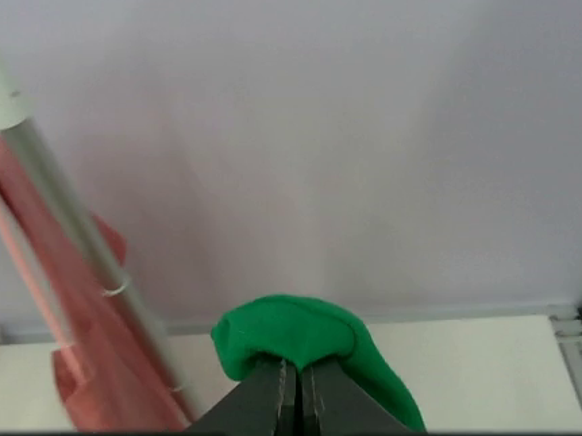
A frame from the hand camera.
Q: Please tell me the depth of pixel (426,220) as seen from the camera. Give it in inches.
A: 27.7 in
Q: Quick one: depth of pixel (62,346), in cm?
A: 38.0 cm
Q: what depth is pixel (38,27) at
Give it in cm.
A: 55.9 cm
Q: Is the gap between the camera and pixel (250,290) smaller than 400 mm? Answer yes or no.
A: No
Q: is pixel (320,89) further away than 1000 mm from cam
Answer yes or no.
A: No
